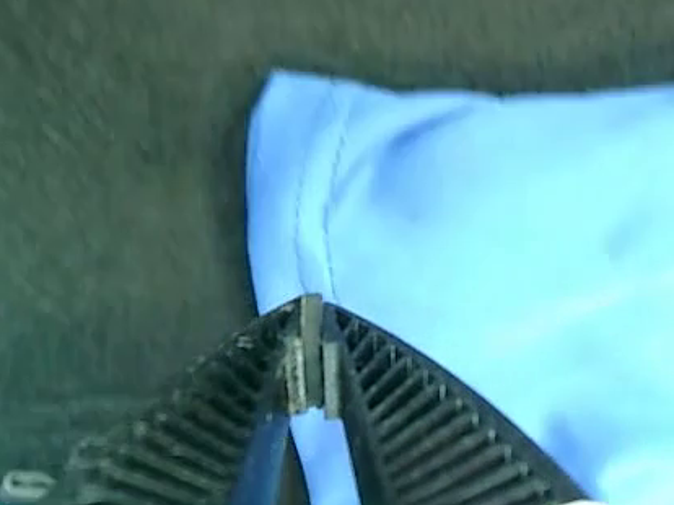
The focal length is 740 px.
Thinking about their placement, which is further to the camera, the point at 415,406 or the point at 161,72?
the point at 161,72

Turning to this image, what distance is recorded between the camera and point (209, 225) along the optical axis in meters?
0.161

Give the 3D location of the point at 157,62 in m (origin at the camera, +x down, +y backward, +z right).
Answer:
(-0.038, -0.150, -0.036)

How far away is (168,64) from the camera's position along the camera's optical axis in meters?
0.150

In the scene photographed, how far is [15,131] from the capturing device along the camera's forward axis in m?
0.157

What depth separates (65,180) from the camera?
160mm

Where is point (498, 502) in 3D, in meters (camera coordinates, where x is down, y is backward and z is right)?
(0.029, -0.086, 0.019)

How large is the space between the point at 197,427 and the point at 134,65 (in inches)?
3.29

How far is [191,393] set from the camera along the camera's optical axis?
10.3cm

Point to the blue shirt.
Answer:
(612,310)

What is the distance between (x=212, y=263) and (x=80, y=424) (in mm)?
54

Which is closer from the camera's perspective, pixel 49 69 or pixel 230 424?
pixel 230 424

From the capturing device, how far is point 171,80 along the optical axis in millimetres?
151

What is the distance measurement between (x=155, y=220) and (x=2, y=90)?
40mm

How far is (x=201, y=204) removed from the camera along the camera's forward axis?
15.9 centimetres

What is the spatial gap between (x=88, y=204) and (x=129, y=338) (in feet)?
0.106

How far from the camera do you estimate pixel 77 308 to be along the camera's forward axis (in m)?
0.171
